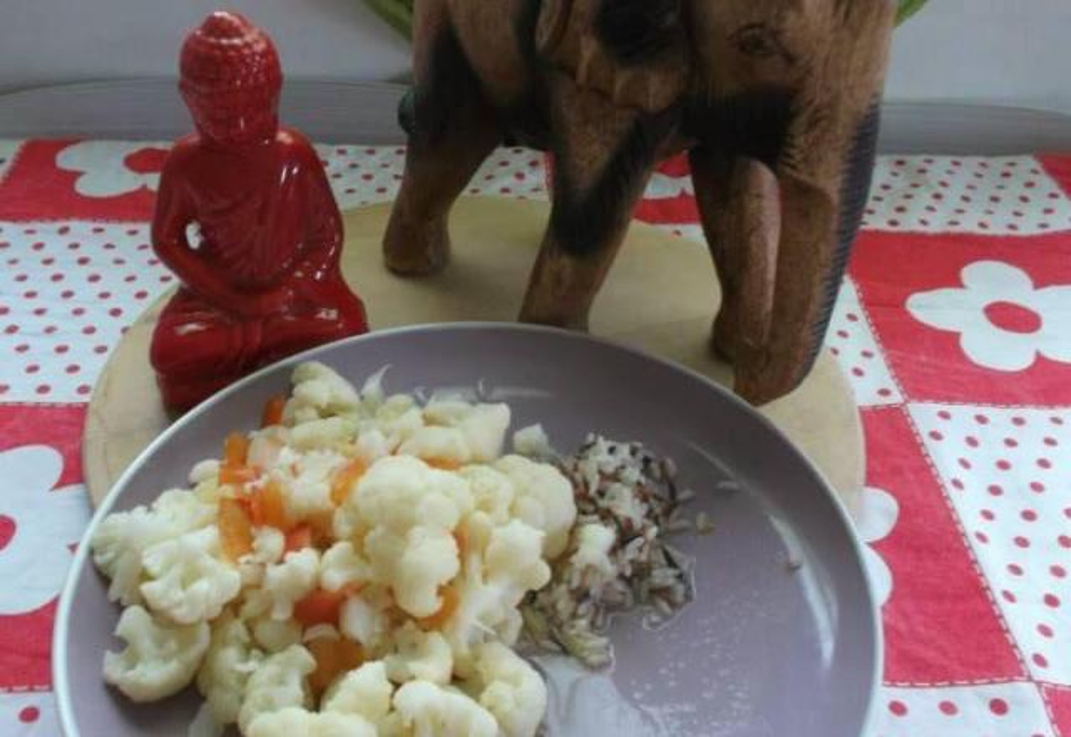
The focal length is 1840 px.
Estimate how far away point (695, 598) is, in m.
0.62
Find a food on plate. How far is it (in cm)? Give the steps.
Pixel: (382, 565)
Endpoints: (111, 595), (673, 520)
Apparent size = √((673 - 111)² + (595 - 520)²) = 567 px
Actual size ≈ 18.1 cm
Depth = focal length × actual size / apparent size = 1840 × 18.1 / 567 = 58.7 cm
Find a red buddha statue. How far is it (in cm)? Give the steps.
Pixel: (241, 226)
Endpoints: (238, 15), (245, 374)
Apparent size = √((245 - 238)² + (374 - 15)²) = 359 px
Actual size ≈ 12.9 cm
Depth = focal length × actual size / apparent size = 1840 × 12.9 / 359 = 66.1 cm
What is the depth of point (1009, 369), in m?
0.77
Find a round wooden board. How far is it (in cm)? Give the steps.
Pixel: (491, 292)
Endpoints: (122, 339), (832, 359)
Apparent size = √((832 - 122)² + (359 - 339)²) = 710 px
Actual size ≈ 29.0 cm
Depth = focal length × actual size / apparent size = 1840 × 29.0 / 710 = 75.2 cm
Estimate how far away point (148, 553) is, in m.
0.58
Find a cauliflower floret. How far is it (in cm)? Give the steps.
Pixel: (141, 536)
Endpoints: (102, 572), (194, 494)
Apparent size = √((194 - 102)² + (572 - 494)²) = 121 px
Actual size ≈ 3.9 cm
Depth = focal length × actual size / apparent size = 1840 × 3.9 / 121 = 59.3 cm
